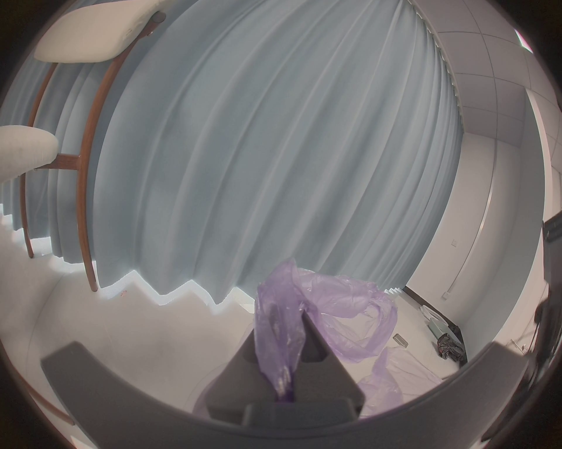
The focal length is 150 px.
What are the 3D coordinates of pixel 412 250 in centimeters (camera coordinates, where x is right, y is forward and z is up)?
(133.5, 123.2, -25.1)

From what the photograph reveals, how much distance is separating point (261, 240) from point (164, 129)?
464 millimetres

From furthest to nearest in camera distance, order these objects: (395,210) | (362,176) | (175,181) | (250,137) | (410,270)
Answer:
(410,270), (395,210), (362,176), (250,137), (175,181)

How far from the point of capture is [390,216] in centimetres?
79.7

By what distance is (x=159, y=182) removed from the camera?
1.063 feet

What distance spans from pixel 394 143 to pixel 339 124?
1.434 feet

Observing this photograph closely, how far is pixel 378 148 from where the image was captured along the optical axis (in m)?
0.53

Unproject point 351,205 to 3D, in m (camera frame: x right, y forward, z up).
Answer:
(0.285, 0.579, 0.079)

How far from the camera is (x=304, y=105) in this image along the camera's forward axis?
0.34 meters

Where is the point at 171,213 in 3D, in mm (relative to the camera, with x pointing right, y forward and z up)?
(-274, 327, 29)

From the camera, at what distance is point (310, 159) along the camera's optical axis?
0.47 meters

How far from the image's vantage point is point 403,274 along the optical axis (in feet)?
4.66

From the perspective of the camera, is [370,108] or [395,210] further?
[395,210]

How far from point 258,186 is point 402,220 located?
1.01 metres

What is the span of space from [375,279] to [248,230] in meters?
1.15

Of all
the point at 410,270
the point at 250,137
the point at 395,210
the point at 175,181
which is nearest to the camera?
the point at 175,181

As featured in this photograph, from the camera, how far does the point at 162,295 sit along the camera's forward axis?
40.9 centimetres

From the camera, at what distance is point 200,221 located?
43.8 cm

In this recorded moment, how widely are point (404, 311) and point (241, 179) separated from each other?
69.94 inches

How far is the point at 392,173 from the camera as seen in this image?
638mm

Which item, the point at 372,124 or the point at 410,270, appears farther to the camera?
the point at 410,270

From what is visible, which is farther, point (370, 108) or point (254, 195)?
point (370, 108)

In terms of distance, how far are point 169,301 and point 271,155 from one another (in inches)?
22.47
